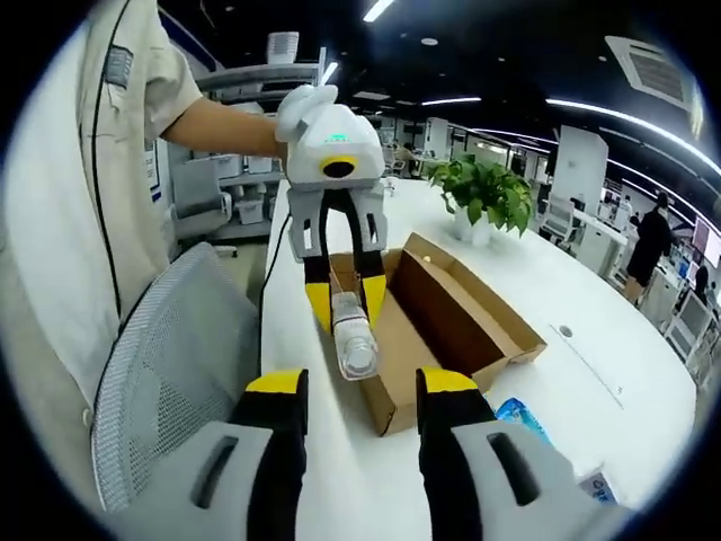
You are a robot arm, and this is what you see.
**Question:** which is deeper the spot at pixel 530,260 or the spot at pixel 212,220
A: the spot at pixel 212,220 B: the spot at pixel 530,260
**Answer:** A

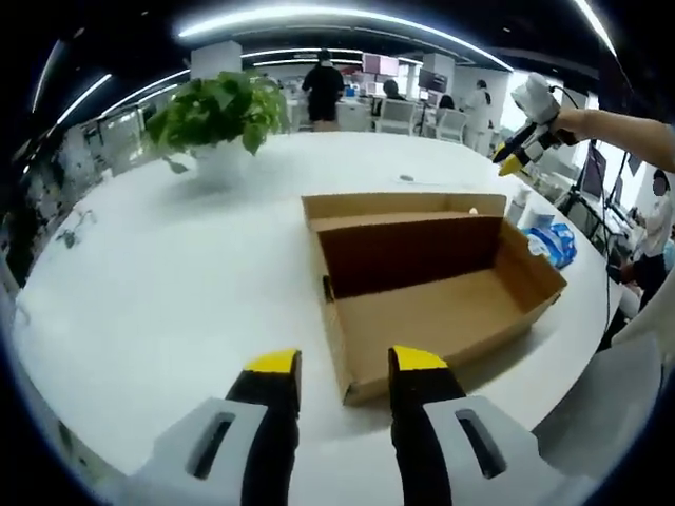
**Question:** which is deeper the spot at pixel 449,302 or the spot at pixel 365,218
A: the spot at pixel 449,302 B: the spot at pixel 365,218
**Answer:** B

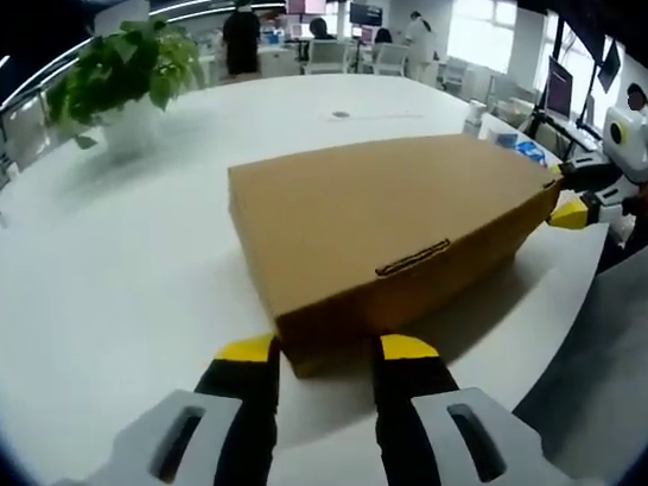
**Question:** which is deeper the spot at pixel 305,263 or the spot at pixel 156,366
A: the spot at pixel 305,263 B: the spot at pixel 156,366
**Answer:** B

